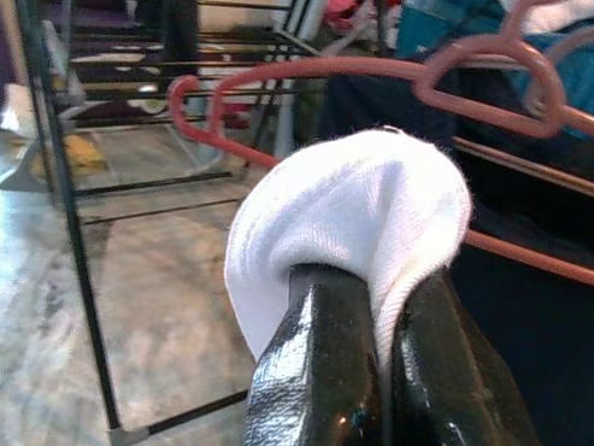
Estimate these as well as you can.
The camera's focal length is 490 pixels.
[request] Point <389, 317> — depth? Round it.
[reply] 3 inches.
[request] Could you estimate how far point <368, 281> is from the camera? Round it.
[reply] 3 inches.
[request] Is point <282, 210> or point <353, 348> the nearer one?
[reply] Point <353, 348>.
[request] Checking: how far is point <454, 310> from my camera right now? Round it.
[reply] 3 inches.
